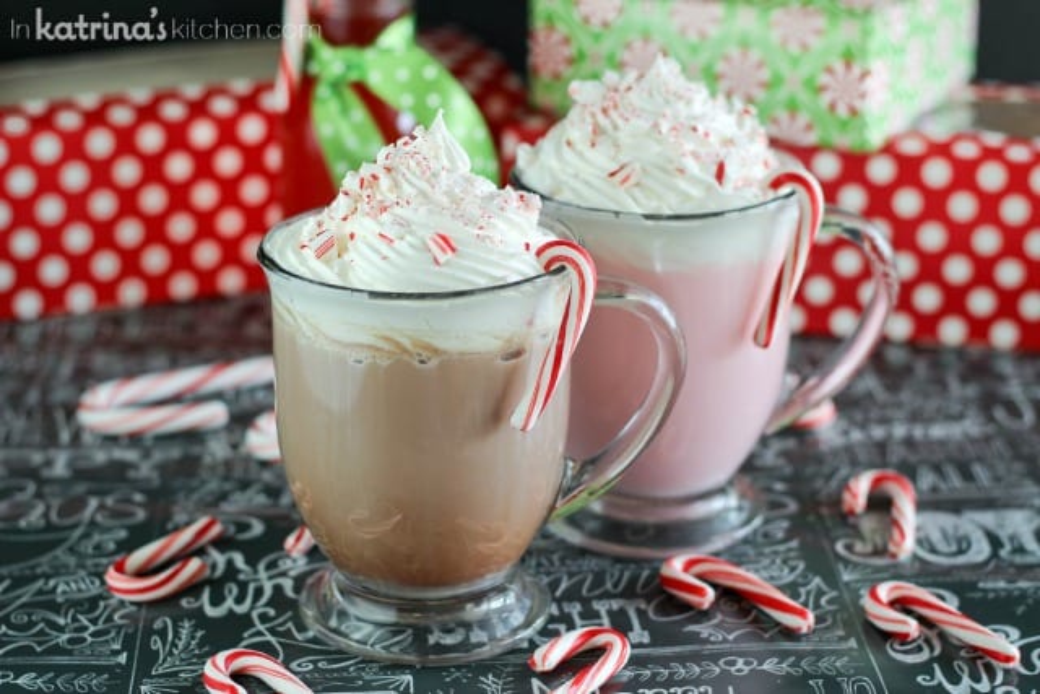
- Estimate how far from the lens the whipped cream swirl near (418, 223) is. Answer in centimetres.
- 66.8cm
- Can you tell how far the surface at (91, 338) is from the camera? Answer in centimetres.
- 92.0cm
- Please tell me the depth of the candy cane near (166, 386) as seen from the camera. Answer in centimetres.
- 86.3cm
